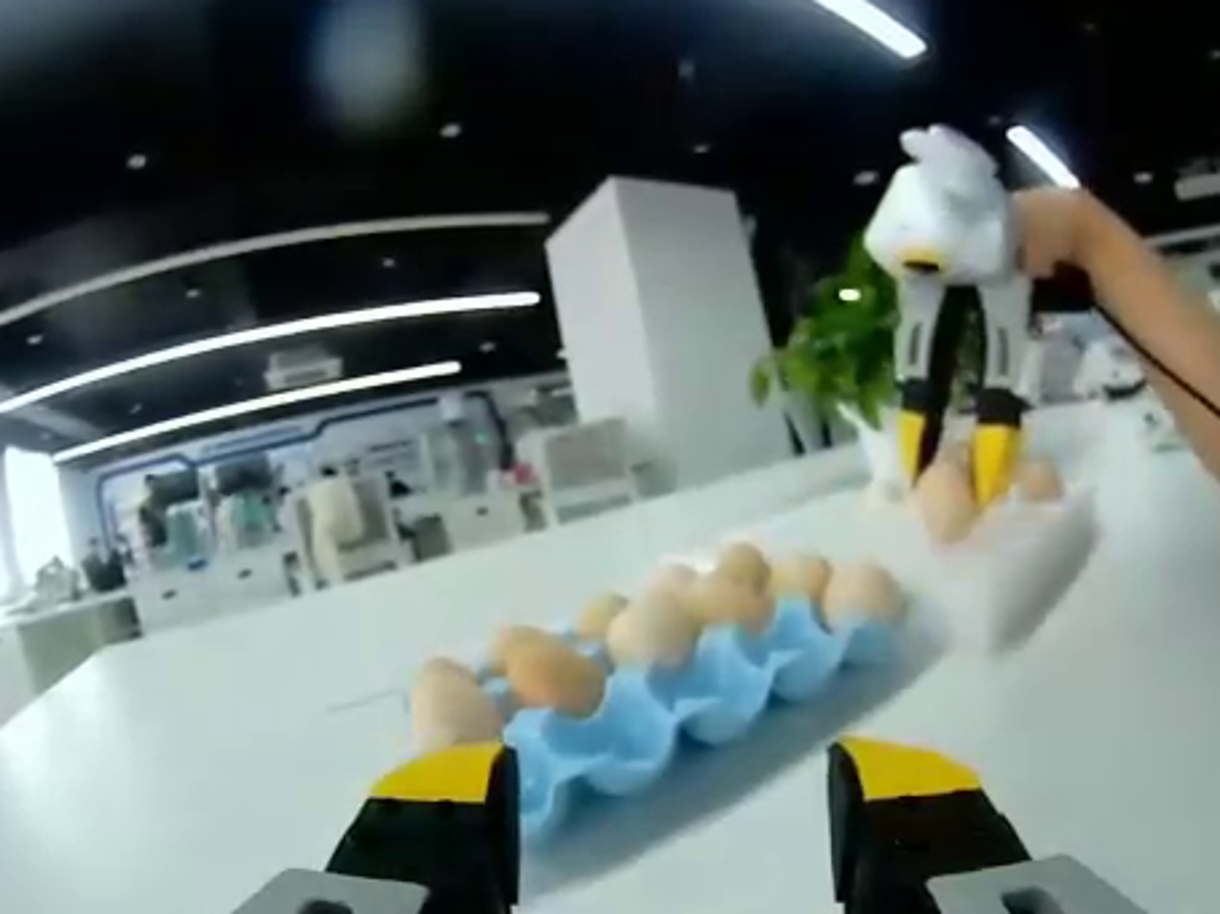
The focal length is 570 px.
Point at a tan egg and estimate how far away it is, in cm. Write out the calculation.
Position in the image: (551, 674)
Endpoints: (505, 665), (603, 683)
Apparent size = sqrt((603 - 505)**2 + (683 - 665)**2) = 100 px
Actual size ~ 4.3 cm
Depth = focal length * actual size / apparent size = 570 * 4.3 / 100 = 24.5 cm
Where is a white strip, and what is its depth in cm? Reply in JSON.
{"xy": [433, 368], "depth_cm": 467.2}
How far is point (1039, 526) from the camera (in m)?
0.314
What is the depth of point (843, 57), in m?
2.577
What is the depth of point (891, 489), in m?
0.505
